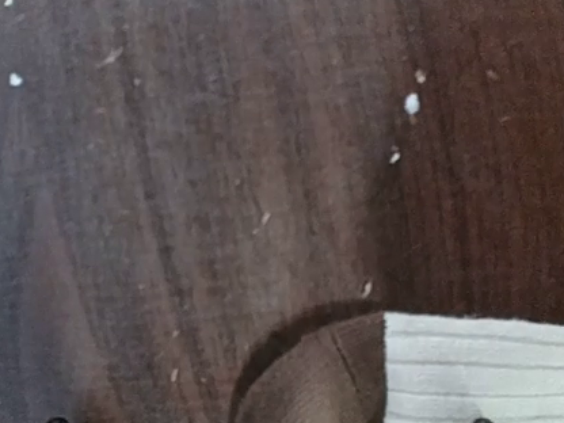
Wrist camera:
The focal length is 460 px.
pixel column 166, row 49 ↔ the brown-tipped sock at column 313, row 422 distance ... 3 inches.
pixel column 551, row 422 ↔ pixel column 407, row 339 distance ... 2 inches.
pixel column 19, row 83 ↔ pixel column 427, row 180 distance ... 4 inches.
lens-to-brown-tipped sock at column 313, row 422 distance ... 4 inches.
